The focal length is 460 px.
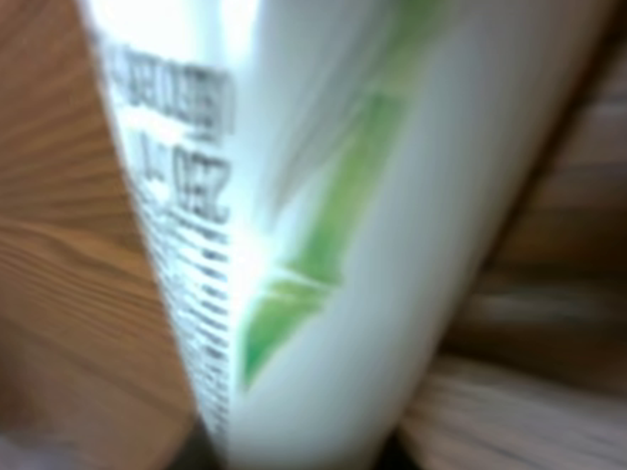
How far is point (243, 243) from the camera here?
2.65 inches

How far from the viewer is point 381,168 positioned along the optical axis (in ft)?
0.211

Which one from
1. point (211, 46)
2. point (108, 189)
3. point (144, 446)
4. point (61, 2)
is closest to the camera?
point (211, 46)

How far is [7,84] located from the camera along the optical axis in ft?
0.503

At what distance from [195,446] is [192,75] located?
0.168ft

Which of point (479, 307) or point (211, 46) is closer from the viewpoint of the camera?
point (211, 46)

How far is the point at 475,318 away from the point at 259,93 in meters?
0.057

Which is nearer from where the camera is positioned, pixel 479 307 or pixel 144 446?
pixel 479 307

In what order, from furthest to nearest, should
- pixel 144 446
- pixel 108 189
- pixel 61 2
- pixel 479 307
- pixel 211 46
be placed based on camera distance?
pixel 144 446 → pixel 108 189 → pixel 61 2 → pixel 479 307 → pixel 211 46

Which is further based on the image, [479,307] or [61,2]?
[61,2]

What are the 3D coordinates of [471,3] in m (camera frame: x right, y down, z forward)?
(0.019, -0.028, 0.056)

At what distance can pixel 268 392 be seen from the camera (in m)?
0.072

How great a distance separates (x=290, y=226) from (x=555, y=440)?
64 mm

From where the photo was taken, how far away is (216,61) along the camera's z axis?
0.197ft

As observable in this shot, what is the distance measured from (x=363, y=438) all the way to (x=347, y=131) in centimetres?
4.4

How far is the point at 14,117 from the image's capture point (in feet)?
0.522

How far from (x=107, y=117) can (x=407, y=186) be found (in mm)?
96

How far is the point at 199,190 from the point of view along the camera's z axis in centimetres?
6.7

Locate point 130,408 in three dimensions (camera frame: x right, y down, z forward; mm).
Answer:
(-82, 78, 204)

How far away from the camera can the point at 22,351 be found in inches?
10.79

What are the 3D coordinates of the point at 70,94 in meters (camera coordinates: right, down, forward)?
(-0.072, -0.042, 0.133)

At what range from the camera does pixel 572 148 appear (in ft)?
0.217

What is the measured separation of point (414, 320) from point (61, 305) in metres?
0.180
